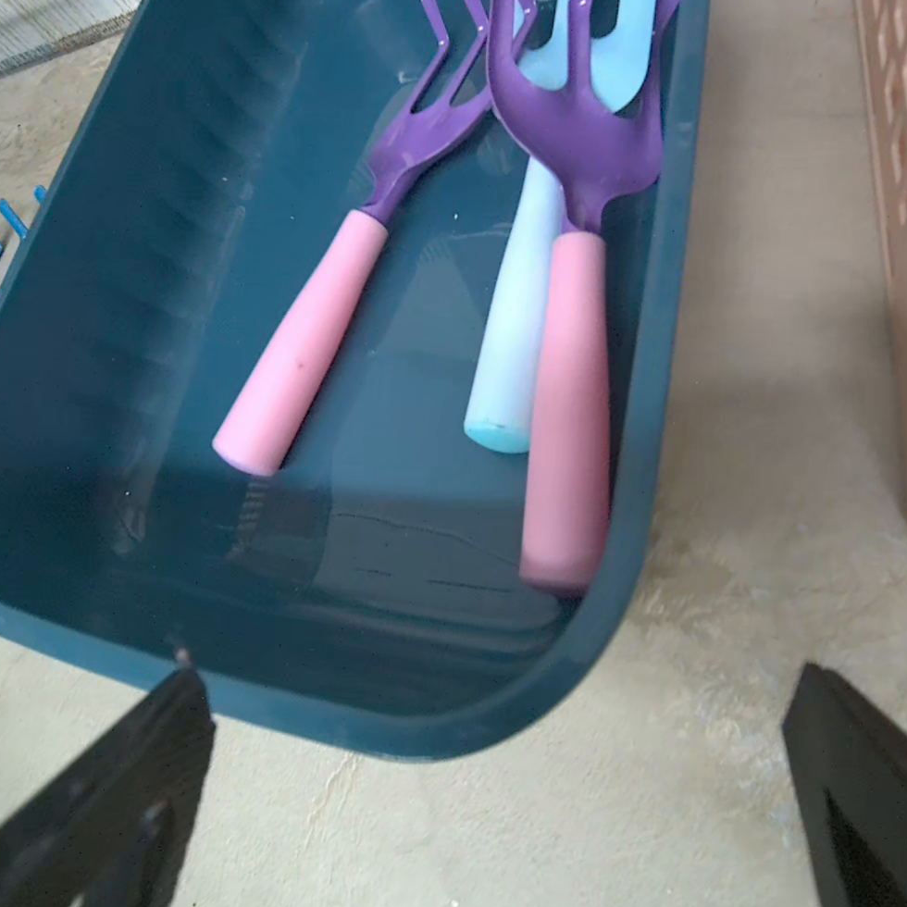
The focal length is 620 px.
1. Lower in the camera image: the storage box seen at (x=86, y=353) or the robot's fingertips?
In the camera image, the robot's fingertips appear lower than the storage box seen at (x=86, y=353).
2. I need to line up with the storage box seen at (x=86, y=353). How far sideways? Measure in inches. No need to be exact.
The left/right gap between the gripper fingers and the storage box measures 7 inches left.
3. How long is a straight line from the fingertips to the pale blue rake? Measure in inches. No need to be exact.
Right now, the pale blue rake is 5 inches from the gripper tips.
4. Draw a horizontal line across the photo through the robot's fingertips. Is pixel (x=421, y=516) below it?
No.
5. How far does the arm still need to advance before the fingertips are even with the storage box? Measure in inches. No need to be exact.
Along the tool axis, the storage box sits beyond the tool tip by 6 inches.
